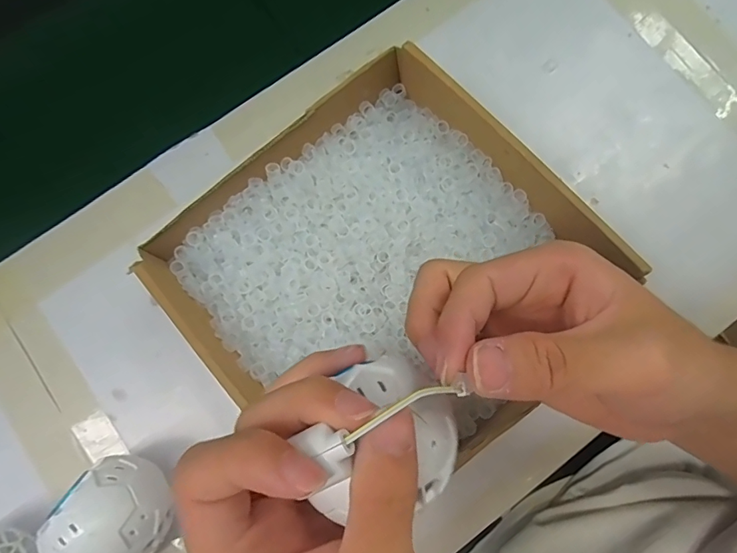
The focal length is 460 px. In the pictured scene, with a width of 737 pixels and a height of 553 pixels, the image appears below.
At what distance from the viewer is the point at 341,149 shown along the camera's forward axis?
0.295m

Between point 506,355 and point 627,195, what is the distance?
232 millimetres

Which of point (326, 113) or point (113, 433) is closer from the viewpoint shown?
point (326, 113)

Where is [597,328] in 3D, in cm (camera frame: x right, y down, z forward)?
(8.1, 1.8, 15.5)

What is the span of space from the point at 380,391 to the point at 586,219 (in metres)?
0.159

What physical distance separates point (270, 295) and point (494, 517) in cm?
30.4

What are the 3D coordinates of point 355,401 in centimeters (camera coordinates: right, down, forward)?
(-0.4, 3.9, 14.4)

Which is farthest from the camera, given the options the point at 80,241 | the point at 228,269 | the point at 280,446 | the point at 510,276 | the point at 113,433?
the point at 80,241

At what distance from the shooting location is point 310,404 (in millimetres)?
145

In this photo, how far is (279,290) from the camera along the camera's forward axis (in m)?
0.283

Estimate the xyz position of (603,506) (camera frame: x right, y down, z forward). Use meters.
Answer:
(0.191, 0.186, 0.357)

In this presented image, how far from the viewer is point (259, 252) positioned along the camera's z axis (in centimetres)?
28.4

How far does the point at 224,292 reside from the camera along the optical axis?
0.919ft

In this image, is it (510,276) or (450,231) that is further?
(450,231)

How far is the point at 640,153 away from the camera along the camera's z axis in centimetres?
31.7

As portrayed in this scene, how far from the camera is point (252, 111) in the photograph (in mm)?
353

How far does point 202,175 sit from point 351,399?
0.845 ft

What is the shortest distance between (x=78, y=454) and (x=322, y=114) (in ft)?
0.881

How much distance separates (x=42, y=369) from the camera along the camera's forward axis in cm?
33.0

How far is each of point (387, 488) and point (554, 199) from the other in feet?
0.625

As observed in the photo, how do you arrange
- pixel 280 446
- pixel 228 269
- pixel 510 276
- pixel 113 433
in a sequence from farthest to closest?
pixel 113 433 → pixel 228 269 → pixel 510 276 → pixel 280 446

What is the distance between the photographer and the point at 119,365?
331mm

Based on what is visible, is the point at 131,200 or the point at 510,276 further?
the point at 131,200
